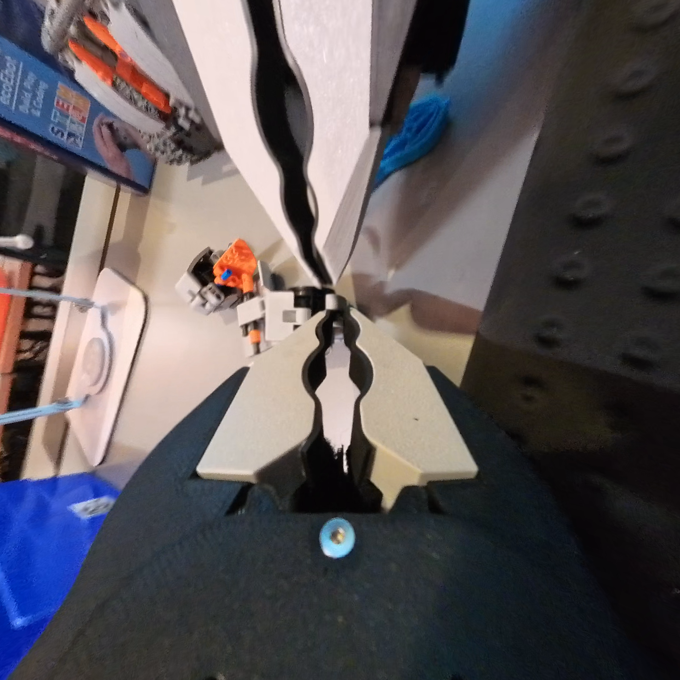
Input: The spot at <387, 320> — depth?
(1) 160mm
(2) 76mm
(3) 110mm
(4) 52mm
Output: (1)
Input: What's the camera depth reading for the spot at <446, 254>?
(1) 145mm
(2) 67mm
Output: (1)
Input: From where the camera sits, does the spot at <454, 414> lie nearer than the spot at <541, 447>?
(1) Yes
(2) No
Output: (1)
